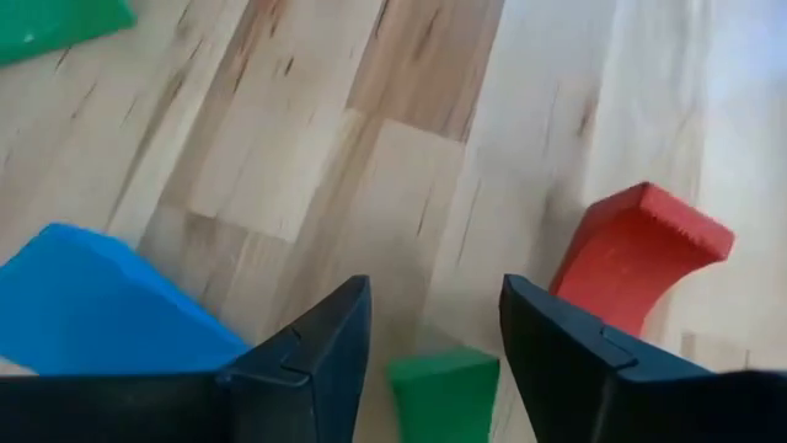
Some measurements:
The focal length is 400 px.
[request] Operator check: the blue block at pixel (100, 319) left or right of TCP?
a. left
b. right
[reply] a.
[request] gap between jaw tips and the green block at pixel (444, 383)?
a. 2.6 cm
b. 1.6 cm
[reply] a.
